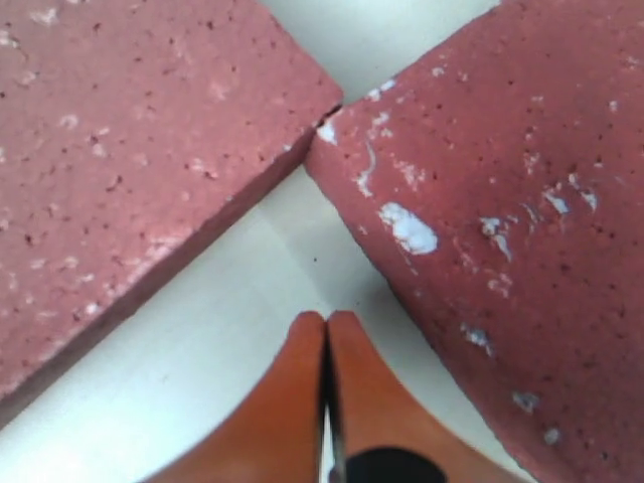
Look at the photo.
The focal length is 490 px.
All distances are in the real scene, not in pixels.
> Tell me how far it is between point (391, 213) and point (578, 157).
0.051 meters.
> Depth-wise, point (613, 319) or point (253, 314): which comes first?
Point (613, 319).
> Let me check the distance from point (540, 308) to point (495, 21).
0.074 meters.
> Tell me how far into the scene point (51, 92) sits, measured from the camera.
0.115 meters.
